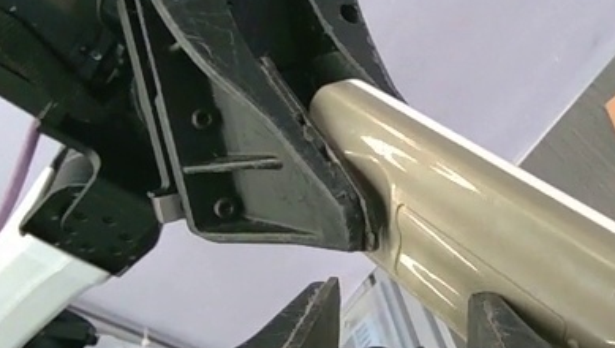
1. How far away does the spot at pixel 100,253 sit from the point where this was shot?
37.9 cm.
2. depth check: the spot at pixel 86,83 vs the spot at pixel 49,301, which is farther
The spot at pixel 49,301.
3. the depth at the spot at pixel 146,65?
24.0 cm.
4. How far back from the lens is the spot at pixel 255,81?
20.0 cm.
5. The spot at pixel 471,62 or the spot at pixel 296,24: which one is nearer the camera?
The spot at pixel 296,24.
